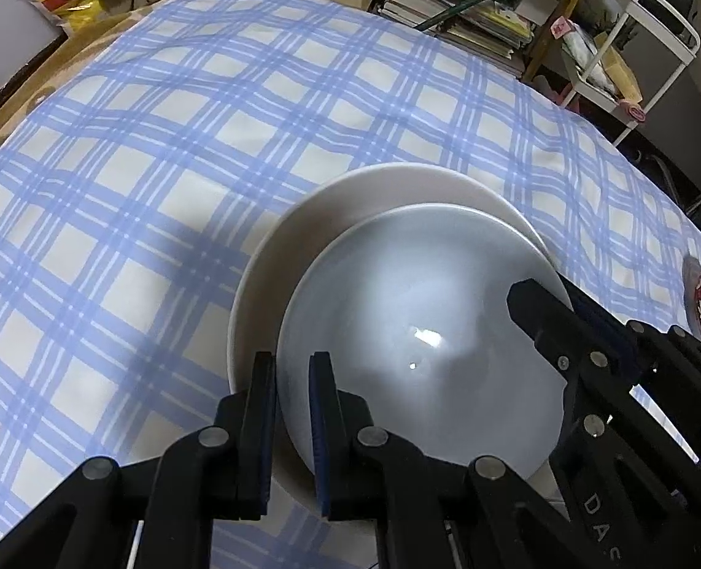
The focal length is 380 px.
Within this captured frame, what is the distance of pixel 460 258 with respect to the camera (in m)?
0.146

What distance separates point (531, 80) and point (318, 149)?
3.325ft

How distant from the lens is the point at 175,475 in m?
0.061

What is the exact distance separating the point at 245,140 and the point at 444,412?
18.1cm

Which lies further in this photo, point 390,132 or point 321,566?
point 390,132

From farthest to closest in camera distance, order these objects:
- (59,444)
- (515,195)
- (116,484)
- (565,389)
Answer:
(515,195)
(59,444)
(565,389)
(116,484)

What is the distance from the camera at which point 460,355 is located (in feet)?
0.512

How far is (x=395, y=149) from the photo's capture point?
23.3 centimetres

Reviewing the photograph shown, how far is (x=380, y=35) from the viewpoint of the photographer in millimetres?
281

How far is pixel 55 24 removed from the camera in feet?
1.865

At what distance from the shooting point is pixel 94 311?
6.09 inches

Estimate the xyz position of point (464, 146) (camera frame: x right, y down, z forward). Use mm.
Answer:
(84, -96, 250)

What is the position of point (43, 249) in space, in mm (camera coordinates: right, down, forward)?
(-169, -18, 159)

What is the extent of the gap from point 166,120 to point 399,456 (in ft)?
0.732

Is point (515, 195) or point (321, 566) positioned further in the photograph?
point (515, 195)

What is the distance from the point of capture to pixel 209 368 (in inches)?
6.23

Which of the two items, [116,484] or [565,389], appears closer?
[116,484]

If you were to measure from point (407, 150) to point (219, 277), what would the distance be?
14.5 centimetres

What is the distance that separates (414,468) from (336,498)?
1.7 centimetres

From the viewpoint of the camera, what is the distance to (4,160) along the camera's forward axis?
0.178 meters

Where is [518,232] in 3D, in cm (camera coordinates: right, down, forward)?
(6.5, -1.9, 13.5)

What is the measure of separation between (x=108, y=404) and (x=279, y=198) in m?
0.136

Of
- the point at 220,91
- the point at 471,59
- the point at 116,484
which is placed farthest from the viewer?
the point at 471,59
